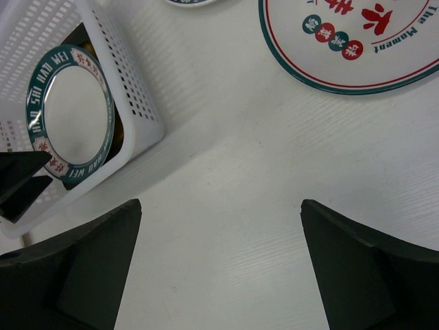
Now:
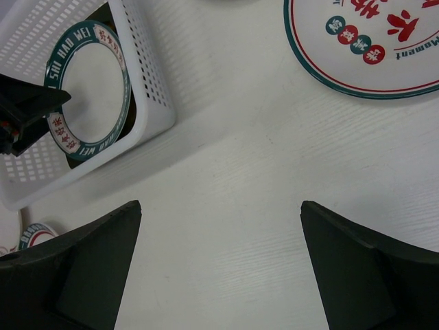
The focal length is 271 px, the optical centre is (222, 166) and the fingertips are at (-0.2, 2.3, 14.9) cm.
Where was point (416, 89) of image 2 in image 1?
[397, 81]
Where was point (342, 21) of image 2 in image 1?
[318, 20]
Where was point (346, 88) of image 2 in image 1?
[328, 86]
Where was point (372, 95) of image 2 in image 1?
[354, 91]
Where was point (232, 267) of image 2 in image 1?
[237, 272]
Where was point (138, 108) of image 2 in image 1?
[125, 126]
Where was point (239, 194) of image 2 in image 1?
[236, 199]
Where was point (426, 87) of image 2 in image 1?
[408, 78]
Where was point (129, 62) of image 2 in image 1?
[110, 82]
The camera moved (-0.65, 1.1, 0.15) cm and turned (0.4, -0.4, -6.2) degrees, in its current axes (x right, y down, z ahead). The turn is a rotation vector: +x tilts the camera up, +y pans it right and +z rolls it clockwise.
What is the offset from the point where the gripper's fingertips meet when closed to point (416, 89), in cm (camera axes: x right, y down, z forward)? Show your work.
Match in image 1: (397, 81)
Lens distortion: small
Without the rotation = (397, 81) rotated by (-0.4, 0.4, 6.2) degrees = (407, 102)
Disparity in y = 102 - 89 = 13 px
Pixels from centre = 102 - 166 = -64 px
Depth = (focal length * move down - pixels from centre * move ahead) / disparity = (271 * 1.1 - (-64) * 0.15) / 13 = (298.1 - (-9.6)) / 13 = 307.7 / 13 = 23.7 cm
Right of the camera ~ 17.2 cm
Down from the camera ~ -6.8 cm
From the fingertips = (right, down, depth) - fingertips = (17.2, -6.8, 23.7) - (-0.2, 2.3, 14.9) = (17.4, -9.1, 8.8) cm
Between the fingers? no
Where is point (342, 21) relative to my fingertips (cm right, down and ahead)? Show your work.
Match in image 1: (318, 20)
Lens distortion: small, but the shift is too small to rely on once the turn is undone
Depth ~ 26.6 cm
Right of the camera ~ 11.9 cm
Down from the camera ~ -14.4 cm
From the fingertips = (right, down, depth) - fingertips = (11.9, -14.4, 26.6) - (-0.2, 2.3, 14.9) = (12.1, -16.7, 11.7) cm
Between the fingers? no
